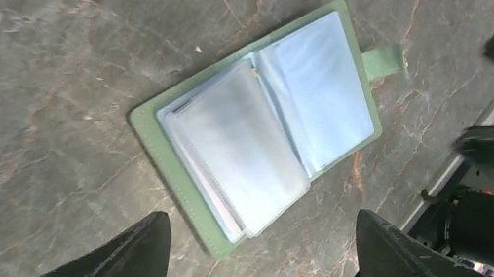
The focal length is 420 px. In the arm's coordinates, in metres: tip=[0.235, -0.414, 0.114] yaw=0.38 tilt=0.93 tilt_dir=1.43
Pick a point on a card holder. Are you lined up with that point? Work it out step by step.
Card holder: pixel (266, 128)
Where the gripper would land if it went straight down: (158, 185)
Gap right in the image ≈ 0.065 m
Gap up in the image ≈ 0.031 m
Image right, in the arm's axes = (cos(yaw), sin(yaw)) = (cos(0.38), sin(0.38)) = (0.929, 0.371)
Image up, in the arm's axes = (-sin(yaw), cos(yaw)) = (-0.371, 0.929)
Move = gap right * image right + gap up * image up = 0.065 * (0.929, 0.371) + 0.031 * (-0.371, 0.929) = (0.049, 0.053) m
Goal = tip + move = (0.235, -0.414) + (0.049, 0.053) = (0.284, -0.361) m
Distance to move = sqrt(0.049^2 + 0.053^2) = 0.072 m
Lined up (within 0.02 m)? 0.072 >= 0.02, so no
